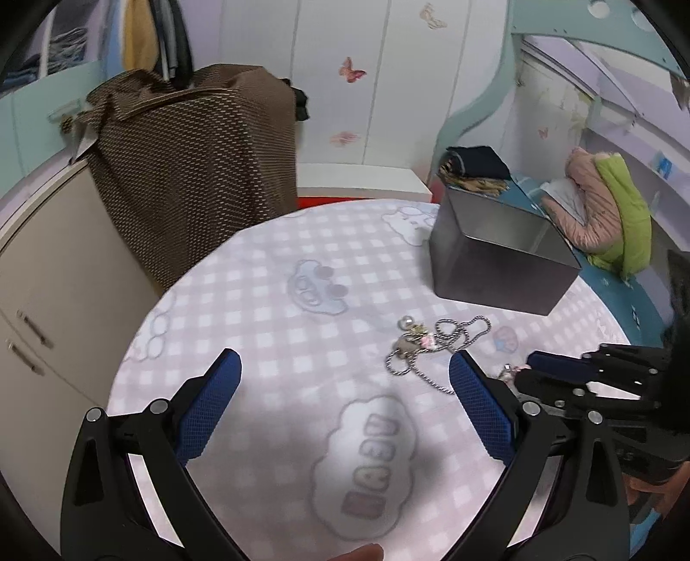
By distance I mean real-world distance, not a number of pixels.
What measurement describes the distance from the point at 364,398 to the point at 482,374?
92mm

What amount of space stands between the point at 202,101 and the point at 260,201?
0.270 m

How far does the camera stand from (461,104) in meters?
1.056

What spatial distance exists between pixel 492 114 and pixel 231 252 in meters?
1.504

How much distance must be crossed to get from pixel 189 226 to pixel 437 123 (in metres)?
1.231

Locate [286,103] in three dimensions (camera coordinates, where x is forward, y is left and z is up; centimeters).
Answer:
(66.8, 18.1, 52.9)

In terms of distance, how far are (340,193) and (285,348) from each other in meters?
0.974

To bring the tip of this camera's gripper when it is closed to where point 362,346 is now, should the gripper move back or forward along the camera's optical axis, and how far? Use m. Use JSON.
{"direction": "forward", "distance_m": 0.057}

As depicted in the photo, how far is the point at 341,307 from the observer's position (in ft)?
0.696

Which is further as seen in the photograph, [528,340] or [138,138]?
[138,138]

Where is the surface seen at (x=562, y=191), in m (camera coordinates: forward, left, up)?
(0.982, -1.139, 0.451)

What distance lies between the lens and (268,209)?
57.6 cm

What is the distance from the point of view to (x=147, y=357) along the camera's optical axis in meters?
0.155

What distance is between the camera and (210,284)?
0.215 meters

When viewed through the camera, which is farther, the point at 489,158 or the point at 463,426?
the point at 489,158

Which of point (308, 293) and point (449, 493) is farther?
point (308, 293)

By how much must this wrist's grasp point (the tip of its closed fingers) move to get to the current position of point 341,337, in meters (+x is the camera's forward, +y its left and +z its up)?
(0.061, 0.002, -0.009)

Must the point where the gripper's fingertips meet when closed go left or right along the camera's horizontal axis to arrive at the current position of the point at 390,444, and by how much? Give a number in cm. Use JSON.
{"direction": "right", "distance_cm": 2.8}

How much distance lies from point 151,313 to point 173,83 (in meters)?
1.047

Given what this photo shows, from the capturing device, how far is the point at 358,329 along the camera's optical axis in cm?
19.8

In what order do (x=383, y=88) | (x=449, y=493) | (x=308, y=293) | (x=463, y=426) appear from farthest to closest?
(x=383, y=88) → (x=308, y=293) → (x=463, y=426) → (x=449, y=493)

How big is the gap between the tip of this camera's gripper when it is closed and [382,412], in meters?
0.060

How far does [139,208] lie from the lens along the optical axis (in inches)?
21.47

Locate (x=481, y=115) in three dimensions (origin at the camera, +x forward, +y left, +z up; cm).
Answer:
(107.4, -72.3, 85.9)

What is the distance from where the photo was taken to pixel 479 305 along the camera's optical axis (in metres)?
0.225

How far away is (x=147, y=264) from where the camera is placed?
680mm

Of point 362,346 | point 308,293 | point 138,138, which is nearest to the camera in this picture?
point 362,346
